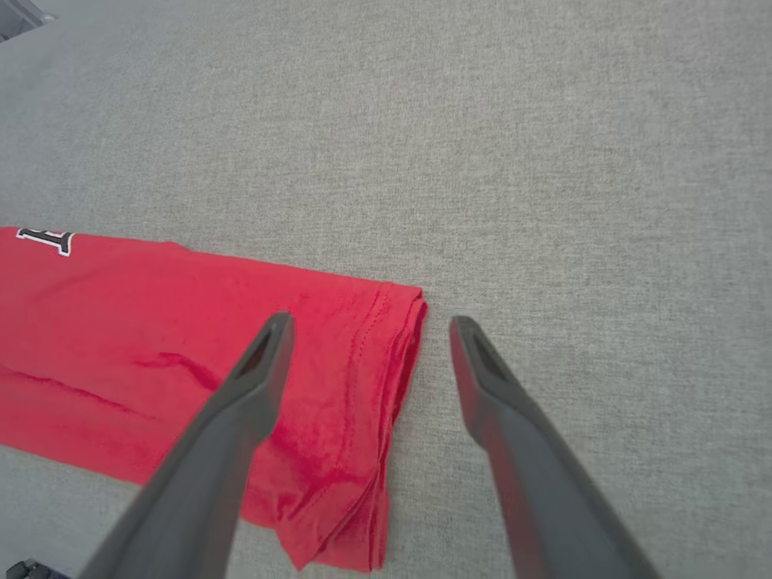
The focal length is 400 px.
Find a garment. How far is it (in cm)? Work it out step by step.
Position in the image: (90, 328)
Opposite edges: (119, 478), (162, 243)
Size in pixels = √((162 - 119)² + (478 - 243)²) = 239 px
Physical size ≈ 13.3 cm
Distance = focal length · physical size / size in pixels = 400 · 13.3 / 239 = 22.3 cm
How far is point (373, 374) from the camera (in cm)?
16.3
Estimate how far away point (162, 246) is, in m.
0.228
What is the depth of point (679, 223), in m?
0.157
